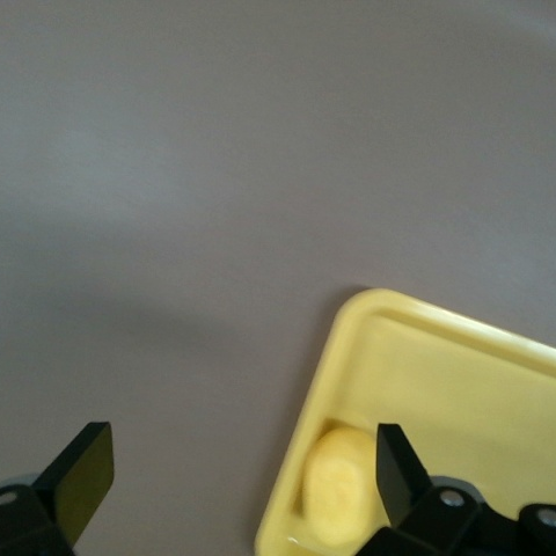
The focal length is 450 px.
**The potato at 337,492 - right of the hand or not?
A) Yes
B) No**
A)

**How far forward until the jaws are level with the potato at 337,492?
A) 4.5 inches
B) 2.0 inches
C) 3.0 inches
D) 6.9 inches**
D)

